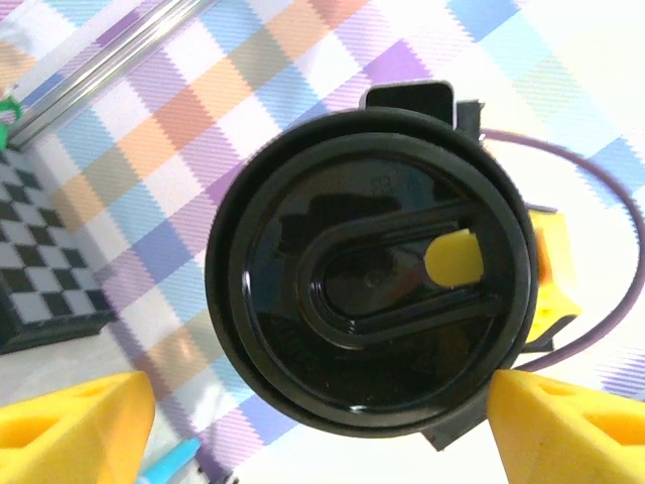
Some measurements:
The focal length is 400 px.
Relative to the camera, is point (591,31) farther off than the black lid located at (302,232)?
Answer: yes
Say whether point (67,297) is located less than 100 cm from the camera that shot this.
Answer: yes
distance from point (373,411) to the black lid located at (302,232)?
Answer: 46 mm
